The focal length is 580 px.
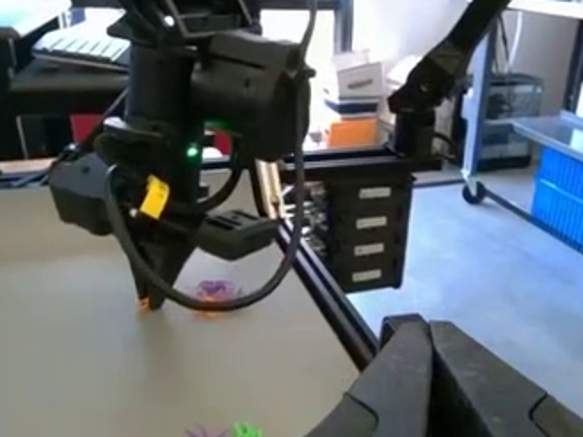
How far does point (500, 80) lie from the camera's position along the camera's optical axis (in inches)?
122.47

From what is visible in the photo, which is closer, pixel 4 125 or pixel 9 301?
pixel 9 301

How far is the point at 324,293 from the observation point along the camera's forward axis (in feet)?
1.656

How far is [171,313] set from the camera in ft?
1.566

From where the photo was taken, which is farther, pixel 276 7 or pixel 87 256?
pixel 276 7

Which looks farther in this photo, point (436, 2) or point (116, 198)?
point (436, 2)

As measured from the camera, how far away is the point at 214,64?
0.381m

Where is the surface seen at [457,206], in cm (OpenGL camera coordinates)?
(82.7, 5.6, -279.5)

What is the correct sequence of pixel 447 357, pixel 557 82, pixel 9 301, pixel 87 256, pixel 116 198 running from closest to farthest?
1. pixel 447 357
2. pixel 116 198
3. pixel 9 301
4. pixel 87 256
5. pixel 557 82

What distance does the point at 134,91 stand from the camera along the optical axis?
0.395m

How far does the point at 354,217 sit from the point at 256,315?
34.3cm

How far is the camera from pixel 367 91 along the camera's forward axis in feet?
10.865

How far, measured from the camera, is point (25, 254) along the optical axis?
1.855 ft

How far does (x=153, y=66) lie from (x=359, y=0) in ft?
10.419

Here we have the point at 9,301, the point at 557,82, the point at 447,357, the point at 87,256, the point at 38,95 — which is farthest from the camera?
the point at 557,82

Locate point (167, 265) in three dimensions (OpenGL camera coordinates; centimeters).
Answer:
(-8.9, -3.5, -43.2)

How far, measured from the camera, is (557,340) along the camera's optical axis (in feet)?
5.709

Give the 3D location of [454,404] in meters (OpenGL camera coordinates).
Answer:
(0.022, -0.025, -0.074)

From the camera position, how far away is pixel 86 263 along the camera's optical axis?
0.553 meters

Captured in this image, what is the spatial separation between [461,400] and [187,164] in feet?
1.153

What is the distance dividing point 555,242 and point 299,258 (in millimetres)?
2172

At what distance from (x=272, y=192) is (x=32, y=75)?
0.583 m

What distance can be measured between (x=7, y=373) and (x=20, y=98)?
0.711 metres
